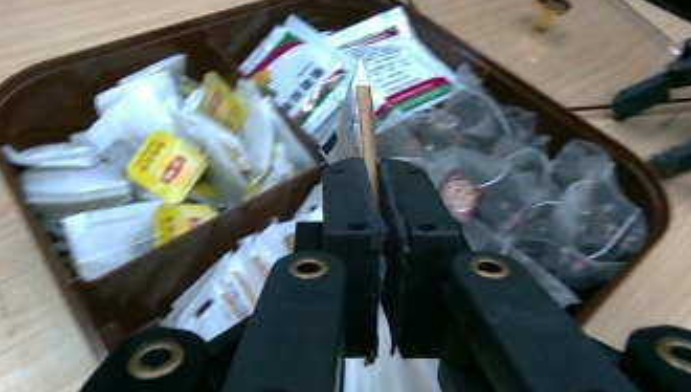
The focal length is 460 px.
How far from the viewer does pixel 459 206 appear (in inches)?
8.14

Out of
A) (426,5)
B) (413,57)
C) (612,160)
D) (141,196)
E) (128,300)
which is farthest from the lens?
(426,5)

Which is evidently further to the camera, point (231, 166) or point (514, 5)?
point (514, 5)

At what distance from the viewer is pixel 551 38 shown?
43.9 cm

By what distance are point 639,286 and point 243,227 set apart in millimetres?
228

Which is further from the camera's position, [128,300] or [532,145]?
[532,145]

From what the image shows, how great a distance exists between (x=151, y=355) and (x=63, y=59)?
226 millimetres

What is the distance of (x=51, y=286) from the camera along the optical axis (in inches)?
8.55

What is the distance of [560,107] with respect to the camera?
0.255m

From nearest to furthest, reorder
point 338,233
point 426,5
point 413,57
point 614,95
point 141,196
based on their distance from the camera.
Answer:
1. point 338,233
2. point 141,196
3. point 413,57
4. point 614,95
5. point 426,5

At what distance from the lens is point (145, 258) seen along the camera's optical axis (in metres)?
0.176

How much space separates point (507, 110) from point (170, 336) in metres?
0.247

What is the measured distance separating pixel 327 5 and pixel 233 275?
0.213 metres

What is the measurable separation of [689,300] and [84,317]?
0.309 m

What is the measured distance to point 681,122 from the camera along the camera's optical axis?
0.377m

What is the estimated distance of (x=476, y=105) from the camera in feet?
0.853

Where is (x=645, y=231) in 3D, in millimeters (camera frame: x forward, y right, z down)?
(213, 141, 17)

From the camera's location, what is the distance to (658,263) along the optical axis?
277 millimetres

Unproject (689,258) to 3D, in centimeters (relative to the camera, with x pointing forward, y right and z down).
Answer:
(28.3, 21.5, 3.9)

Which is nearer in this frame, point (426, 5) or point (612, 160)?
point (612, 160)

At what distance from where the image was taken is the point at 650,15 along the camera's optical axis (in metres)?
0.496

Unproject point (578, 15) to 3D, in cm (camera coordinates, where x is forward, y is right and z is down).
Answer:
(47.7, 24.1, -18.6)

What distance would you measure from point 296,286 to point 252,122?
18.4 centimetres
